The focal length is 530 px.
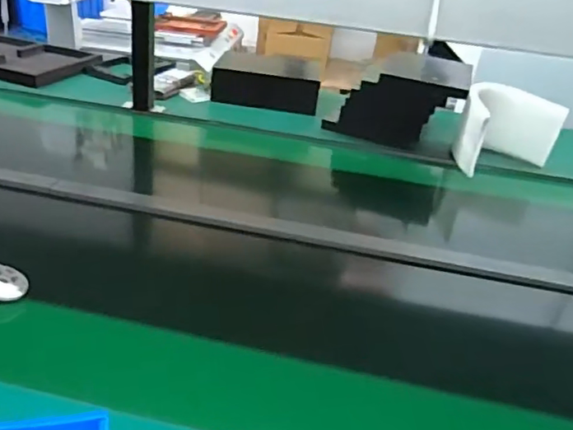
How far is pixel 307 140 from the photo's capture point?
128.7 centimetres

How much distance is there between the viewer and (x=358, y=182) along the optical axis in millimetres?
1308

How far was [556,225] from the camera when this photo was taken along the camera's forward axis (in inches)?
61.05

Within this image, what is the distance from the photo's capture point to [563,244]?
1549 millimetres

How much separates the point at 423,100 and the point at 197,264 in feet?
2.487

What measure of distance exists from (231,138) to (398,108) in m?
0.413

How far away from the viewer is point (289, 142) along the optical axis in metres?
1.319

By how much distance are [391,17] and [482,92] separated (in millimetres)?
894

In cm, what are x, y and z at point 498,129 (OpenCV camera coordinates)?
(45.5, -18.5, 120.8)

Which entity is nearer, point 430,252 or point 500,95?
point 430,252

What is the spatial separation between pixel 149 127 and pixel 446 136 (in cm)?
79.5

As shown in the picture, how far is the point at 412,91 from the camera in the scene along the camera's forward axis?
1155 millimetres

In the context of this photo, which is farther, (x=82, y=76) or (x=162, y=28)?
(x=162, y=28)

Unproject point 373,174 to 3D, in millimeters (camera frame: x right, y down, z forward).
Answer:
(202, -96, 1284)

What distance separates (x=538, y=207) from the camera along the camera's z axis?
5.094ft

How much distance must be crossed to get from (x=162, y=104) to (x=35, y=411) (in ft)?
2.934

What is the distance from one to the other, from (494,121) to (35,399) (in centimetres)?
105.1

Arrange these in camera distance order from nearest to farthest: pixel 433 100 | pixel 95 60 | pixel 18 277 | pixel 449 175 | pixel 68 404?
pixel 68 404, pixel 18 277, pixel 433 100, pixel 449 175, pixel 95 60

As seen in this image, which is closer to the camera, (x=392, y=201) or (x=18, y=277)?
(x=18, y=277)

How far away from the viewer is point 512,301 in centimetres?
188.3

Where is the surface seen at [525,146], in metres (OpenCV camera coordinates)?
(0.504, -0.146, 1.191)

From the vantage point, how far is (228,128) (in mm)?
1323

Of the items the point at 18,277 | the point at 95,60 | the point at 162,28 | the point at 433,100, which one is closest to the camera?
the point at 18,277
